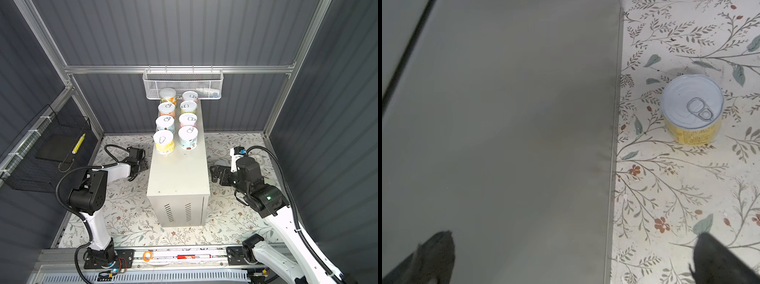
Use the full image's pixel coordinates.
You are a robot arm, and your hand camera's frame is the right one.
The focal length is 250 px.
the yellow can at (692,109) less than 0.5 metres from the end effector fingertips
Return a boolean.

true

